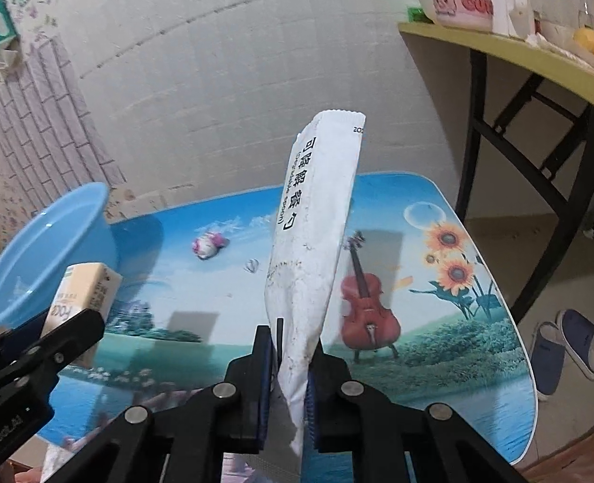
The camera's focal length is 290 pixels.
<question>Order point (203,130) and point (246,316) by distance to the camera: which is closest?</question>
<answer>point (246,316)</answer>
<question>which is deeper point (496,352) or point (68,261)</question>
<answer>point (68,261)</answer>
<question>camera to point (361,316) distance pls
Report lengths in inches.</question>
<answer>8.8</answer>
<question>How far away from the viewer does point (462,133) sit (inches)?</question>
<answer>28.2</answer>
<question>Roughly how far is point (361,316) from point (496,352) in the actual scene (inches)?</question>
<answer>4.6</answer>
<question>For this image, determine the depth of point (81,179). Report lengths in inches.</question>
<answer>32.8</answer>
